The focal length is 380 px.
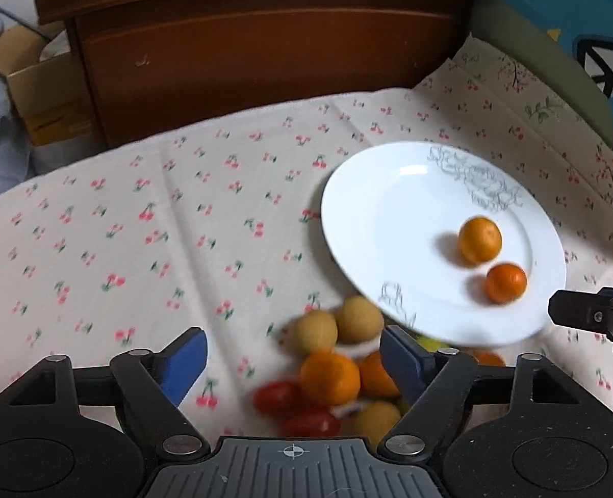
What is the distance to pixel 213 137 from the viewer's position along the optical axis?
0.343m

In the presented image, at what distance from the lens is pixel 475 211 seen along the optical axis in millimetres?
302

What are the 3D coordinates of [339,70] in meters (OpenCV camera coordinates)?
(0.039, -0.204, 0.402)

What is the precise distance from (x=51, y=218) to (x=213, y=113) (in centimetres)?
21.4

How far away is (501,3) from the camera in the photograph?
0.336 meters

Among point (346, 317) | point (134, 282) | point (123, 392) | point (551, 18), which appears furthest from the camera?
point (551, 18)

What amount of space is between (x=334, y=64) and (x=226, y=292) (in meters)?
0.294

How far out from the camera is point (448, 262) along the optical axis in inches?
10.40

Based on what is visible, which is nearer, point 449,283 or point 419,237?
point 449,283

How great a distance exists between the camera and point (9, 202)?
0.273 meters

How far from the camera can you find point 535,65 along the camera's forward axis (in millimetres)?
322

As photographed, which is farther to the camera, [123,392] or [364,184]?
[364,184]

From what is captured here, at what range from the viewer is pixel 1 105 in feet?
1.235

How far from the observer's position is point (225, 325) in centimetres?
22.6

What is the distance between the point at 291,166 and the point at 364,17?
0.198 m

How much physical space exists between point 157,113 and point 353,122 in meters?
0.212

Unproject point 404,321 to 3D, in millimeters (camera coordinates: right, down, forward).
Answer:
(58, 43, 219)

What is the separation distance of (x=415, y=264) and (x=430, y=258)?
0.014 meters

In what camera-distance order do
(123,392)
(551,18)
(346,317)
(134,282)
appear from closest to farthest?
(123,392)
(346,317)
(134,282)
(551,18)

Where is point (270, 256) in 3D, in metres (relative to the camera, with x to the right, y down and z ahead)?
(-0.025, 0.005, 0.263)

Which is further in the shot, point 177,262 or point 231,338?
point 177,262

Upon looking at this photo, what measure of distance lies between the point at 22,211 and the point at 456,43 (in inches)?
20.41

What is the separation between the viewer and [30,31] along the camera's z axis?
1.642ft
